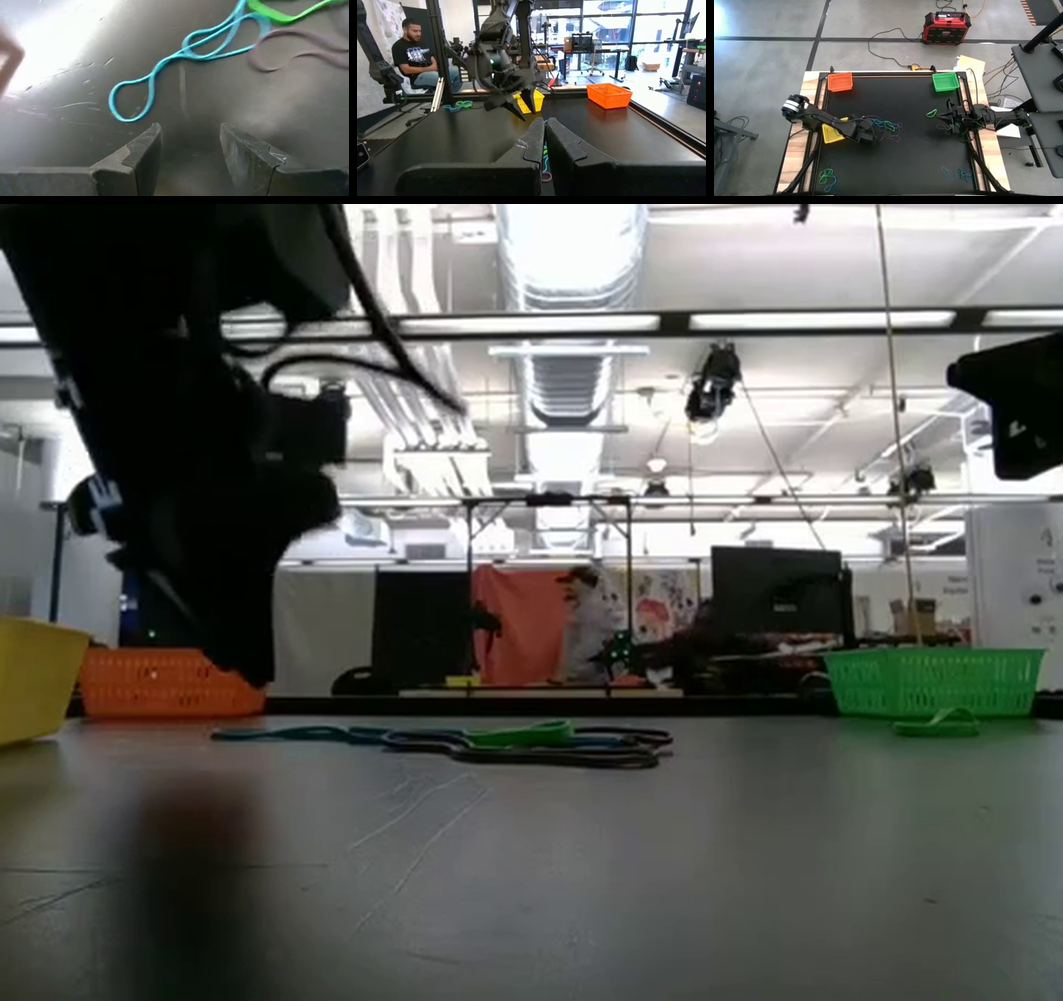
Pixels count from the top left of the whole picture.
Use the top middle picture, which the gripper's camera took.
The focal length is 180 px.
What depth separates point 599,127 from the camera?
0.488 m

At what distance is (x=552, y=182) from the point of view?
1.024 feet

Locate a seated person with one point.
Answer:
(414, 52)

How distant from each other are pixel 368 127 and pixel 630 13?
4.777 meters

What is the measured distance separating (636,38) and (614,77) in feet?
2.981

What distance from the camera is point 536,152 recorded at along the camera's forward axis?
0.212 ft

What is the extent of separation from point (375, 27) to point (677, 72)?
4990 mm

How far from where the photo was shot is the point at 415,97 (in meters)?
0.833

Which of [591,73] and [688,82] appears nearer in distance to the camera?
[688,82]

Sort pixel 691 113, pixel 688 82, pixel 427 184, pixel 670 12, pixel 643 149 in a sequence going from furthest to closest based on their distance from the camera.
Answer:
1. pixel 670 12
2. pixel 688 82
3. pixel 691 113
4. pixel 643 149
5. pixel 427 184

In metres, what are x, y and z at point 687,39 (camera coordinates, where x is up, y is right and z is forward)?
(0.953, 2.599, 2.910)

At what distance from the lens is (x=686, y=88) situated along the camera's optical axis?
292.3cm

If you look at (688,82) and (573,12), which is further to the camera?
(573,12)

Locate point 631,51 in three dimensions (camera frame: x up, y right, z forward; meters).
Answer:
(0.969, 2.100, 3.659)

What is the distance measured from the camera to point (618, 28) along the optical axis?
11.800 ft

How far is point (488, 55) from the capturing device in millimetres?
392

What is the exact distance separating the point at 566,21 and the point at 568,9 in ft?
0.745

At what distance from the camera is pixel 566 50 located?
3.445 meters
